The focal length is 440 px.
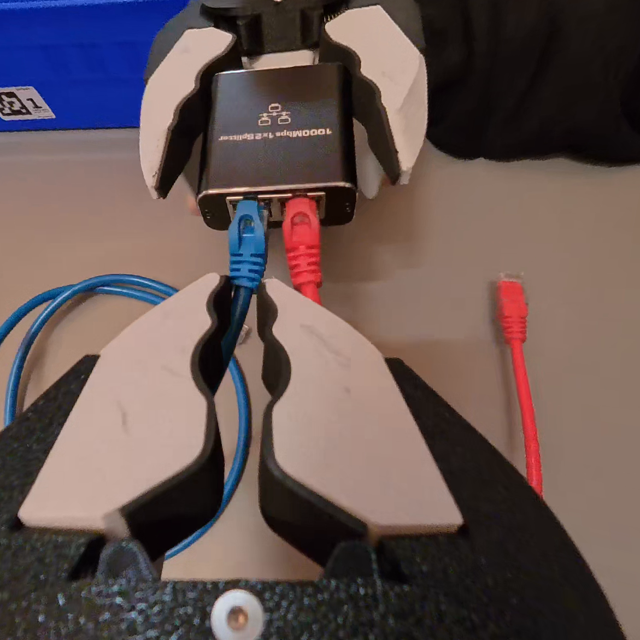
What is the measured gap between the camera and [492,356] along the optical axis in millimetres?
273

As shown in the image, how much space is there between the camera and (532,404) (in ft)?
0.874

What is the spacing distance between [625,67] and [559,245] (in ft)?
0.327

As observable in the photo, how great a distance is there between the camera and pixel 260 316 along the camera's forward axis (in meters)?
0.116

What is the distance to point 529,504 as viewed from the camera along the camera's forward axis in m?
0.072

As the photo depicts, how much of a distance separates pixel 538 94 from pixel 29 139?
336 mm

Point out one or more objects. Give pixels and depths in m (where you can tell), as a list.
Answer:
- blue ethernet cord (247,247)
- red ethernet cord (303,247)
- small black metal switch box (276,134): 0.147 m

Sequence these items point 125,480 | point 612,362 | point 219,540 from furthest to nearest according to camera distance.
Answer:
1. point 612,362
2. point 219,540
3. point 125,480

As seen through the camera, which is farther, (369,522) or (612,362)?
(612,362)

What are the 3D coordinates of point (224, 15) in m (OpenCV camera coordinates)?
(-0.043, -0.133, 0.187)

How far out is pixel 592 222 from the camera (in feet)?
1.003

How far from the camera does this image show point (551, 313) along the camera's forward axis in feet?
0.934

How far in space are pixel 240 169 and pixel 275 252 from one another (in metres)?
0.147

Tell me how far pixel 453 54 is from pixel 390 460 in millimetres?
262

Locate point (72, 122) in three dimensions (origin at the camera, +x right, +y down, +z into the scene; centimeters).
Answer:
(-17.8, -14.1, 28.7)

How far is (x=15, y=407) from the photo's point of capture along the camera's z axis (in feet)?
0.756

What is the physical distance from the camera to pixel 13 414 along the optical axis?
0.227 m
